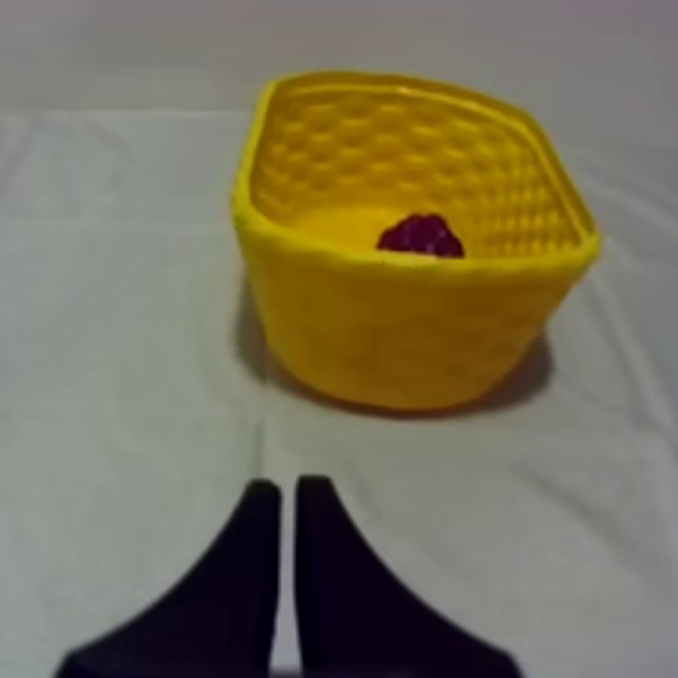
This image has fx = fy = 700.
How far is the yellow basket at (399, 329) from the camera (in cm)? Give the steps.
Real span ≈ 15.9 cm
Opposite edges: (232, 201), (570, 286)
Apparent span = sqrt((570 - 232)^2 + (286 - 201)^2) = 349 px
Depth = focal length * real span / apparent span = 700 * 15.9 / 349 = 31.9 cm
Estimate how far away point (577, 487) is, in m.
0.335
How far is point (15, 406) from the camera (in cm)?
34.6
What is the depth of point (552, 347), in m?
0.413
